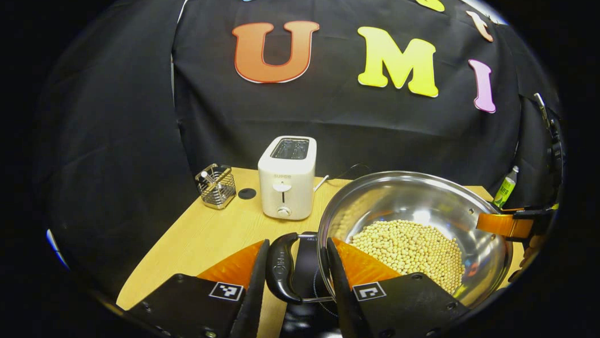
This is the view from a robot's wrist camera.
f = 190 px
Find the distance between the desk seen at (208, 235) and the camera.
roughly 33.0 centimetres

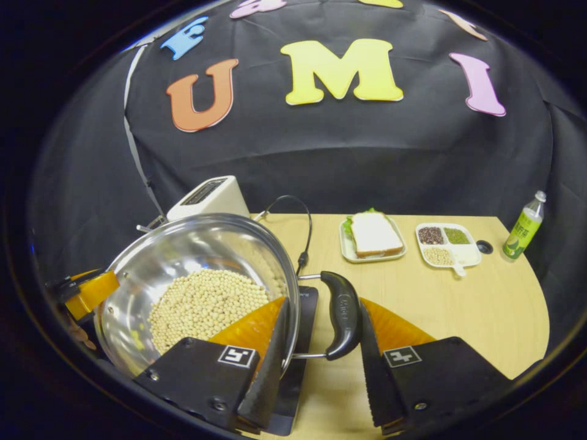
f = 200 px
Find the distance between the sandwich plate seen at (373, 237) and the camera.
roughly 40.1 centimetres

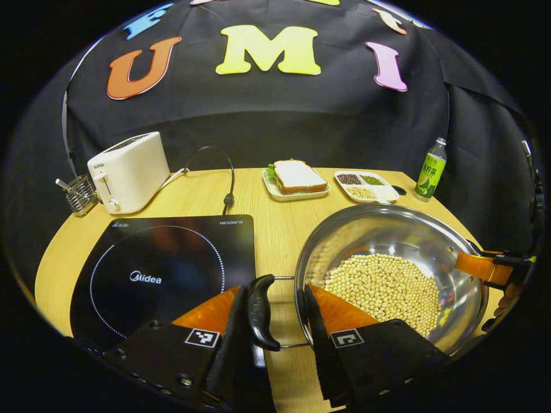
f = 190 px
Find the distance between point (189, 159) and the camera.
roughly 55.7 centimetres

